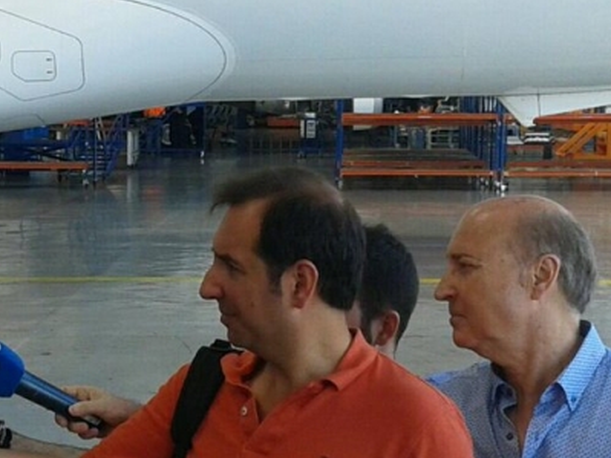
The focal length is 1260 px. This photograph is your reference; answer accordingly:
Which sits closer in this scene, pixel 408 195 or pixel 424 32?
pixel 424 32

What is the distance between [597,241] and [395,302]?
980 cm

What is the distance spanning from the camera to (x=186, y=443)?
204 centimetres

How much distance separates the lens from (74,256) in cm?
1117

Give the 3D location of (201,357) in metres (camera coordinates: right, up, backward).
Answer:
(-0.18, -0.22, -2.18)

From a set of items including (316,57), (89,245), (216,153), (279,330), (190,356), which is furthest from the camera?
(216,153)

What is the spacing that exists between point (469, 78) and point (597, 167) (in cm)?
1011

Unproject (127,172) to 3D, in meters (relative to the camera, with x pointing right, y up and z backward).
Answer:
(-2.91, 0.93, -20.67)

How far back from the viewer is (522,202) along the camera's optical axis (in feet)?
7.57

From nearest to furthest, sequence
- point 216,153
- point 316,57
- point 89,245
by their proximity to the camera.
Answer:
point 316,57 < point 89,245 < point 216,153

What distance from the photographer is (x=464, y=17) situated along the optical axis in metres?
8.30

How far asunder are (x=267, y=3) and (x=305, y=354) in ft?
22.0

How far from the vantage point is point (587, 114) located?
19360mm

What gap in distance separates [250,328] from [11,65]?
693cm

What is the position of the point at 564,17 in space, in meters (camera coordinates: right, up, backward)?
(1.69, 1.38, -8.26)

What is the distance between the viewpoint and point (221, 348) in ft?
7.46

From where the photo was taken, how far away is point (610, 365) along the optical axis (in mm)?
2184

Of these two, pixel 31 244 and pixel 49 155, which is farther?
pixel 49 155

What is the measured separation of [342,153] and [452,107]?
6.04 meters

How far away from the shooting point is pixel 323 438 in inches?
73.3

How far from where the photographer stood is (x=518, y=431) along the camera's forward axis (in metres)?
2.21

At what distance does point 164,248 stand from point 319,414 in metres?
9.78

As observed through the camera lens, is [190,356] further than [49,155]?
No
